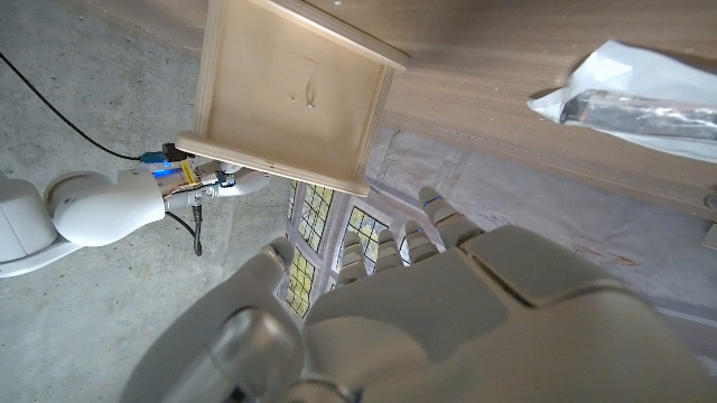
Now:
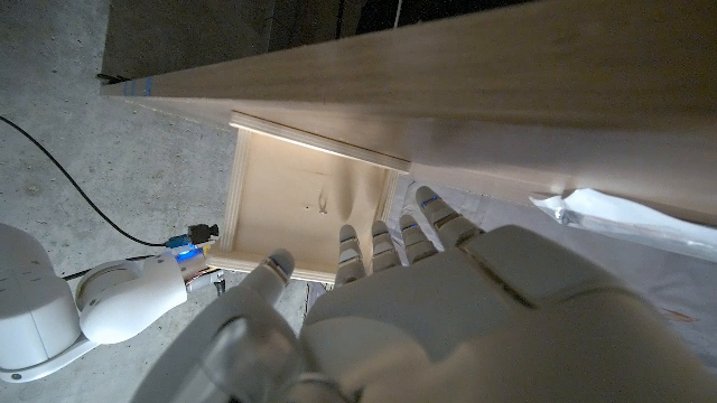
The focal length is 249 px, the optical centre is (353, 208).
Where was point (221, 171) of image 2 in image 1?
[191, 105]
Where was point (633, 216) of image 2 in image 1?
[647, 77]
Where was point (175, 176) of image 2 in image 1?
[137, 104]
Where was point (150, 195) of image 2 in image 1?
[109, 123]
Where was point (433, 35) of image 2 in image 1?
out of view
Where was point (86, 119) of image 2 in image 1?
[18, 18]
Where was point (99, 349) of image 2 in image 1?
[62, 287]
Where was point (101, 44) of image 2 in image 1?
out of view
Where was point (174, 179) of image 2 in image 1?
[136, 108]
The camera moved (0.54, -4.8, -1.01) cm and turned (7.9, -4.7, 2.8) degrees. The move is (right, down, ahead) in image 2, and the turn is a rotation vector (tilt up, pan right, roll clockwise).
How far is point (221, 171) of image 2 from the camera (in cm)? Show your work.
In image 1: (191, 105)
Lens distortion: small, but non-square pixels can throw off triangulation
Depth ~ 94.5 cm
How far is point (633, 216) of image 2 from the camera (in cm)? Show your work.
In image 1: (647, 77)
Lens distortion: small, but non-square pixels can throw off triangulation
Depth ~ 11.6 cm
